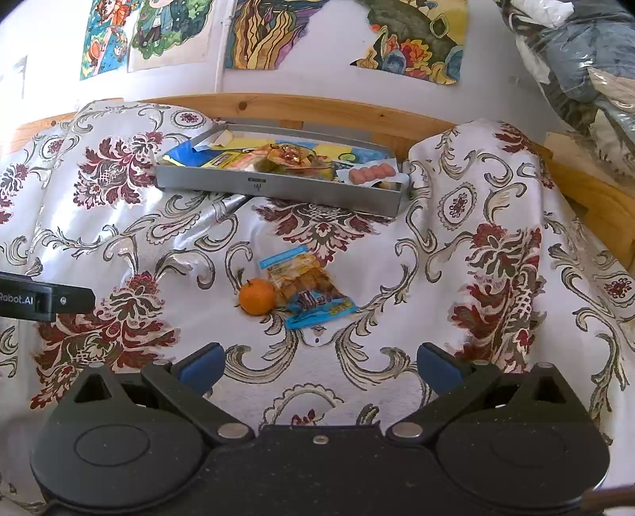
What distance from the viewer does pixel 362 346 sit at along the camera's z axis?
233mm

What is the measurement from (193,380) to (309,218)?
0.270 m

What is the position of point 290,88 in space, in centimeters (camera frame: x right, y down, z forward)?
(-6.7, -41.0, 56.4)

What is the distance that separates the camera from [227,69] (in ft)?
1.790

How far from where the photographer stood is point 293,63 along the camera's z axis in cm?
53.3

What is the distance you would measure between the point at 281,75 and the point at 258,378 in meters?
0.624

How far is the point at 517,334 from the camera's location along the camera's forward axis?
161mm

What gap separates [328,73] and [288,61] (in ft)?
0.310

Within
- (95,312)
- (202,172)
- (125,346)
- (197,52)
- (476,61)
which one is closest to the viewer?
(125,346)

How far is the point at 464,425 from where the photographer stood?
0.052 metres

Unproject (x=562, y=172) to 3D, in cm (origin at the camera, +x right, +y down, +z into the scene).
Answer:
(46.1, -19.3, 40.2)

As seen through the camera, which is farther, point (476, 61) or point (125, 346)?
point (476, 61)

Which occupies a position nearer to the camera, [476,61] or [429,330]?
[429,330]

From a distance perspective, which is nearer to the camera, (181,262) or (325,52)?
(181,262)

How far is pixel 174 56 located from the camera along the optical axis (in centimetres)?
52.7

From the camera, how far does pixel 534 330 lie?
0.175m

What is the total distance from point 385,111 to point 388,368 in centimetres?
49.2

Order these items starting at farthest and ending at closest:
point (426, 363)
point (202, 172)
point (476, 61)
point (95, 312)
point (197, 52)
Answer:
point (197, 52), point (476, 61), point (202, 172), point (95, 312), point (426, 363)

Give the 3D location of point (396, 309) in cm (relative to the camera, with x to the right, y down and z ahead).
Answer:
(7.2, 3.4, 27.5)

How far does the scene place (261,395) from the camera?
0.189 m

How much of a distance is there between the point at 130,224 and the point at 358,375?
1.172 ft

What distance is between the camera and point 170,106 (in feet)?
1.541

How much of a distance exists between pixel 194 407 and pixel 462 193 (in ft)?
1.217
